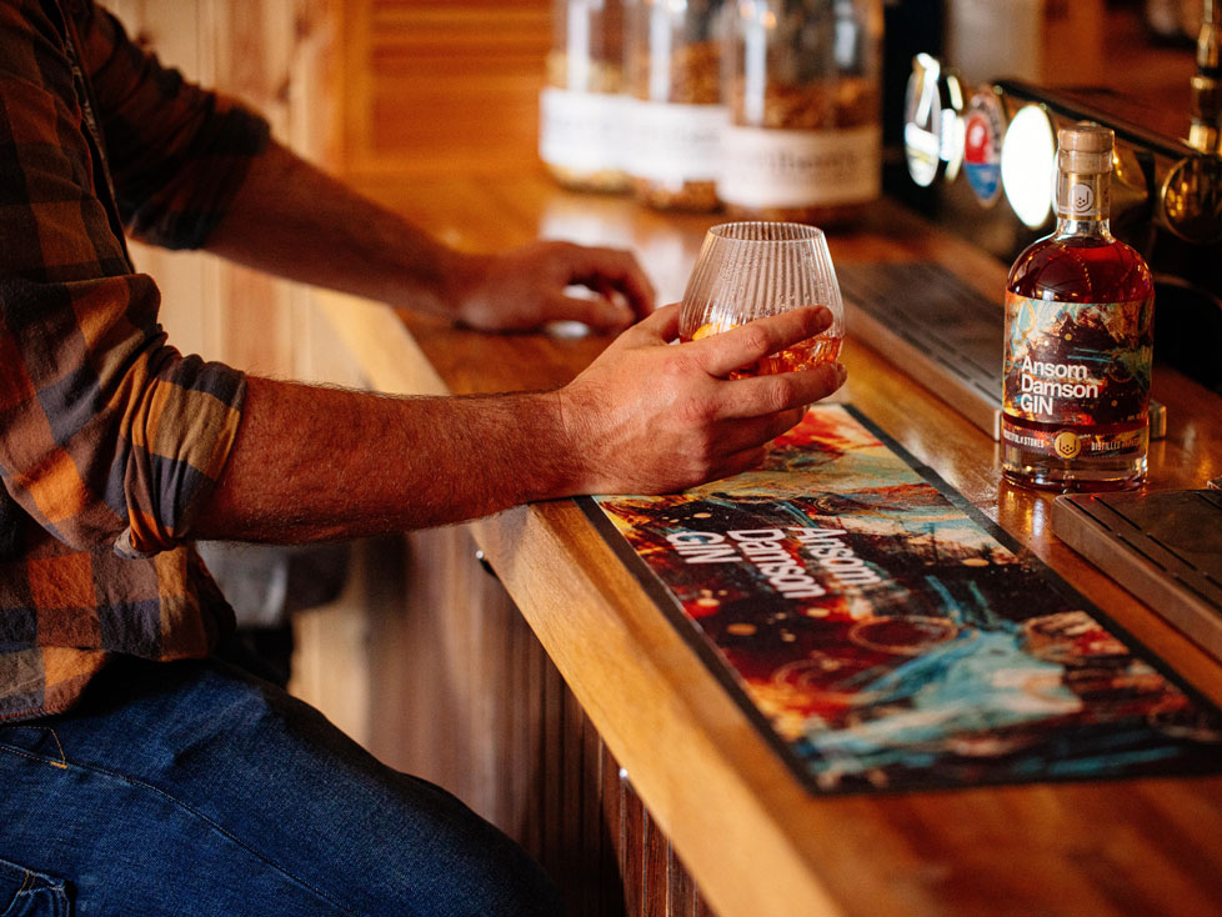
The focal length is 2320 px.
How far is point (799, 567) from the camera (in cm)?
142.0
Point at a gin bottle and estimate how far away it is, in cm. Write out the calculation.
Pixel: (1080, 340)
Edges: (1071, 489), (1087, 123)
Apparent span = sqrt((1087 - 1071)^2 + (489 - 123)^2) = 366 px
Real span: about 23.5 cm
Distance from the camera = focal length * real span / apparent span = 2320 * 23.5 / 366 = 149.0 cm
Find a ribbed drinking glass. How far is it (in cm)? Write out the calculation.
Pixel: (764, 289)
Edges: (692, 265), (842, 315)
Apparent span = sqrt((842 - 692)^2 + (315 - 265)^2) = 158 px
Real span: about 10.6 cm
Distance from the camera = focal length * real span / apparent span = 2320 * 10.6 / 158 = 155.6 cm
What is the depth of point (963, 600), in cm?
137.6
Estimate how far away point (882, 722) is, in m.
1.242
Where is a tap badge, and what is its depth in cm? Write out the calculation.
Pixel: (985, 145)
Edges: (985, 86), (985, 205)
Apparent span = 205 - 86 = 119 px
Real span: about 9.9 cm
Distance from the camera = focal length * real span / apparent span = 2320 * 9.9 / 119 = 193.0 cm
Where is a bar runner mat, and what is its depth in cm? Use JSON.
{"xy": [904, 630], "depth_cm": 133.7}
